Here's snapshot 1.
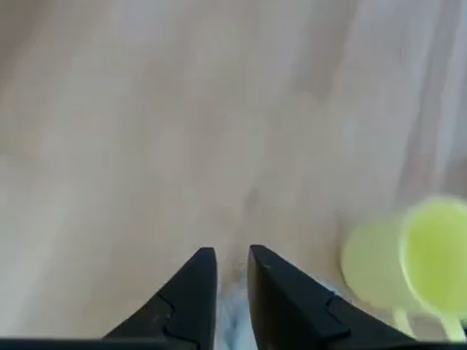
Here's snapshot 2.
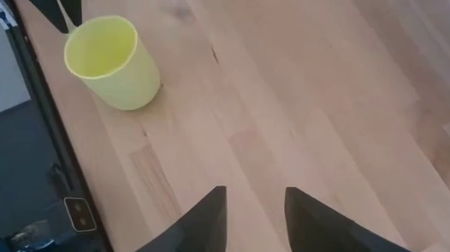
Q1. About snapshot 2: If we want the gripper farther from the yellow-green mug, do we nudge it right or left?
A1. right

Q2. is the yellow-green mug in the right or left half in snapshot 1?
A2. right

